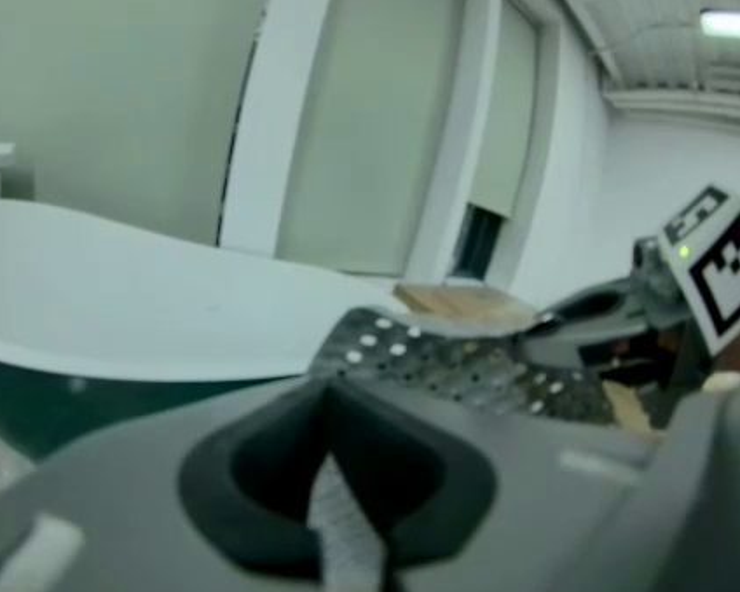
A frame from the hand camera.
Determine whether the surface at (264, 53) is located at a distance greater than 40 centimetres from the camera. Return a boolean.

true

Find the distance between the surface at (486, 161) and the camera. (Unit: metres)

around 1.442 metres

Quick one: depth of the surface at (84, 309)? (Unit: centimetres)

around 50.5 centimetres

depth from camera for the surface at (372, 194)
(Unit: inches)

around 44.4 inches

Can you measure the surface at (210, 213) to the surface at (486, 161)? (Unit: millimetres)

around 1544 millimetres

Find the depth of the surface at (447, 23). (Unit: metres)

around 0.923 metres

